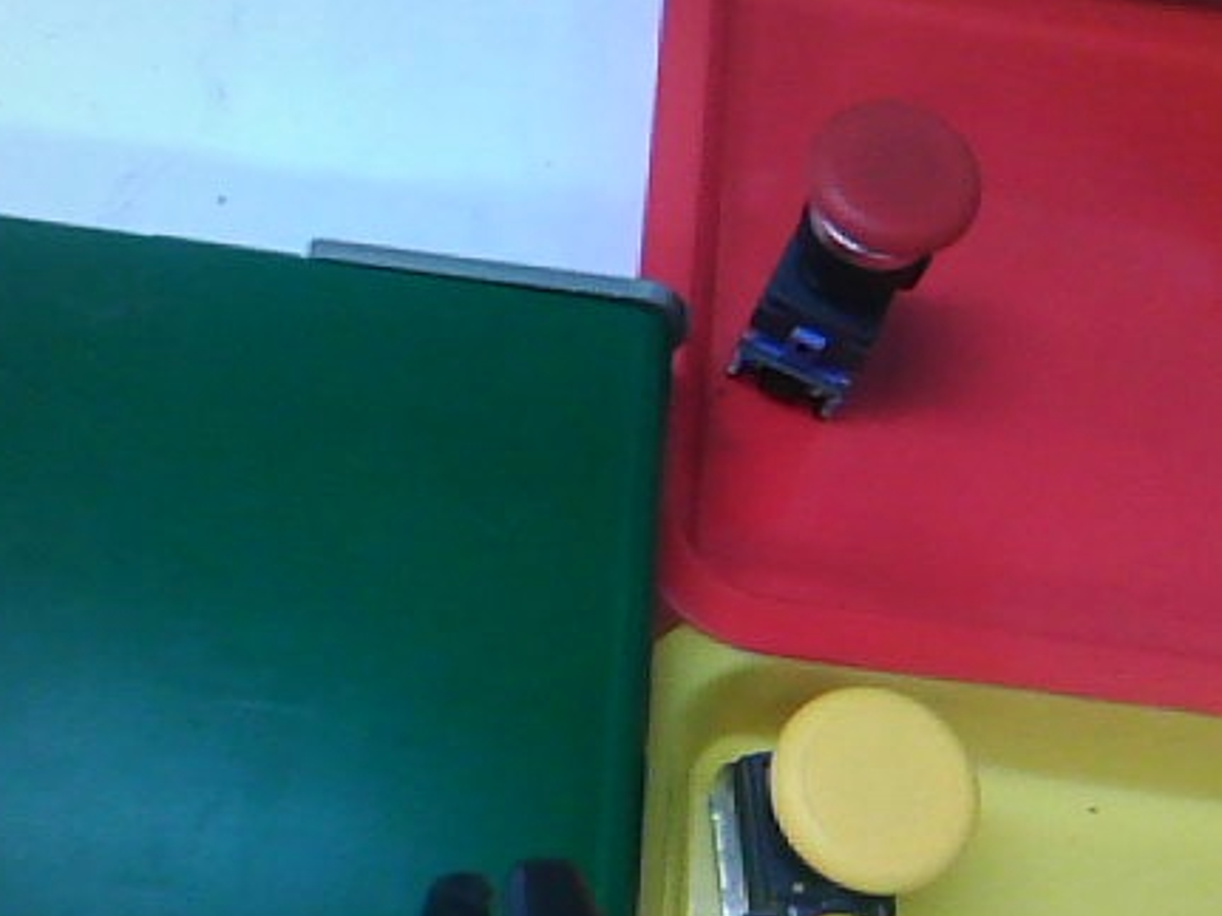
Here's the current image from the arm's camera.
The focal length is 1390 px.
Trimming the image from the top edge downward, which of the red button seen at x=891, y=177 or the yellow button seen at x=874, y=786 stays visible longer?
the yellow button
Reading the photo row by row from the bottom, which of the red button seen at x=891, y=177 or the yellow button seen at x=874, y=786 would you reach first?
the yellow button
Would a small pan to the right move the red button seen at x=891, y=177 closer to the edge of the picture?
no
